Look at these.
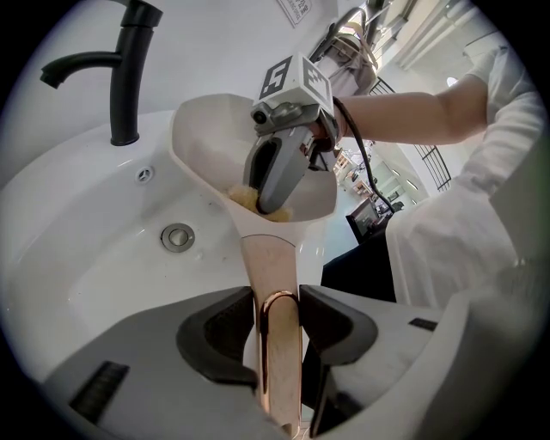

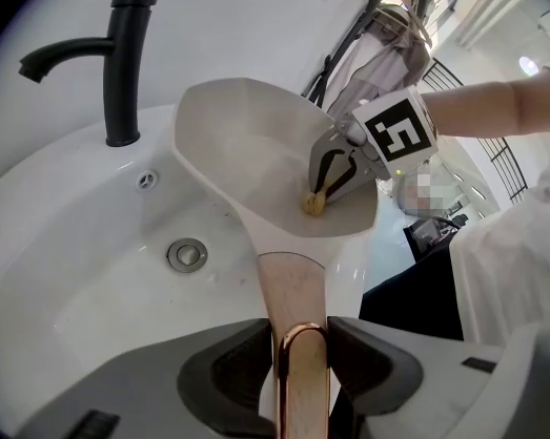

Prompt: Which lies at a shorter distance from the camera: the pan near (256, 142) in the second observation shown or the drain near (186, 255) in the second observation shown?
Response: the drain

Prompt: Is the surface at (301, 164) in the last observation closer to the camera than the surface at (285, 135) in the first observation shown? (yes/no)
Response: no

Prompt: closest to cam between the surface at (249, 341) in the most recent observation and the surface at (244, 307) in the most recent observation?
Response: the surface at (249, 341) in the most recent observation

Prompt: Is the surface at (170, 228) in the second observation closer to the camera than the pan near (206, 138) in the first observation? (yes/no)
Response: no

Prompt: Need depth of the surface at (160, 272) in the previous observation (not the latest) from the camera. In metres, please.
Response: 0.163m

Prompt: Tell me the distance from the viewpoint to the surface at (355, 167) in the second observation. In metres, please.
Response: 0.203m

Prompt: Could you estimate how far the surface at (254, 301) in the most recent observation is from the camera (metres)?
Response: 0.216m

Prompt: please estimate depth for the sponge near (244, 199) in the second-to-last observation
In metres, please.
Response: 0.127m

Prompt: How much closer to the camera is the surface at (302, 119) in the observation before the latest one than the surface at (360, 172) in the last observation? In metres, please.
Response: 0.086m

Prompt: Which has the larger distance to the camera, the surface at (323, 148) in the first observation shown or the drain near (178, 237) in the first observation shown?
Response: the drain near (178, 237) in the first observation shown

